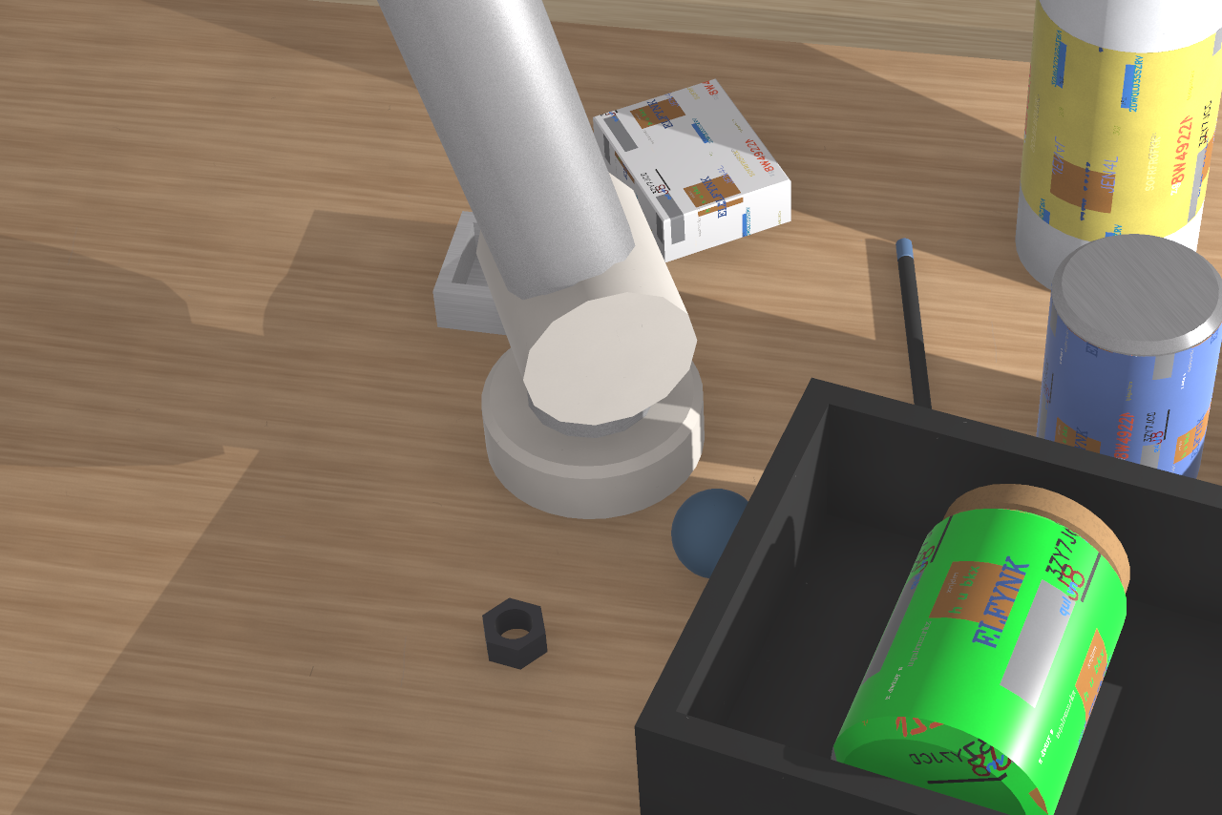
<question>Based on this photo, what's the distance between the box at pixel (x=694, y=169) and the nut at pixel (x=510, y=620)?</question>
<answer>Roughly 28 cm</answer>
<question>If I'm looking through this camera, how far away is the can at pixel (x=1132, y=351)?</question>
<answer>Roughly 110 cm</answer>
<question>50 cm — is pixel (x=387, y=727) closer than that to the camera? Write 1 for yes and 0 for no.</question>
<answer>0</answer>
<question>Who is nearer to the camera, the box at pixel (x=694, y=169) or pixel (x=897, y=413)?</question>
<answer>Pixel (x=897, y=413)</answer>
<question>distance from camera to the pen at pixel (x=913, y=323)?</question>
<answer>Roughly 126 cm</answer>
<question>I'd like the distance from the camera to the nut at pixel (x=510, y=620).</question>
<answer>Roughly 115 cm</answer>
